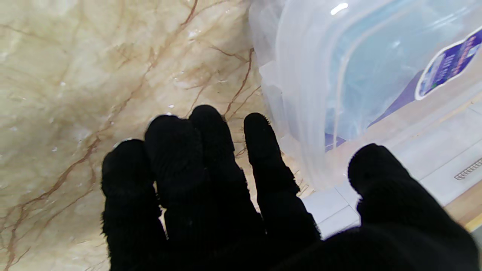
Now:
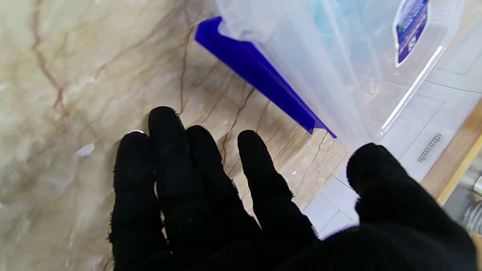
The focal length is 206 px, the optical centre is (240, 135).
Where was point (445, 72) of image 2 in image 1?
out of view
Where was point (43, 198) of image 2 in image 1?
[41, 13]
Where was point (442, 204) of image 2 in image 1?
[472, 229]
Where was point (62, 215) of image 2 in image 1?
[57, 50]
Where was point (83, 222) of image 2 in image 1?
[78, 73]
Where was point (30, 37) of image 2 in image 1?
out of view
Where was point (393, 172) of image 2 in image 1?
on the gripper
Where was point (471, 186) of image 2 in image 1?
out of view
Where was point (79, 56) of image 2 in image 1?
out of view
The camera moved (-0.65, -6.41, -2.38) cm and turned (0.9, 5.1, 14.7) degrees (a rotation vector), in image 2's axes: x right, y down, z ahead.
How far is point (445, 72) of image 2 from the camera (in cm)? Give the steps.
Same point in image 1: out of view, so can't triangulate
Estimated depth ≈ 50.3 cm
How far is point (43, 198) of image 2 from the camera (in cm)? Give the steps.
Same point in image 1: (41, 13)
Lens distortion: too large to triangulate
Estimated depth ≈ 11.1 cm
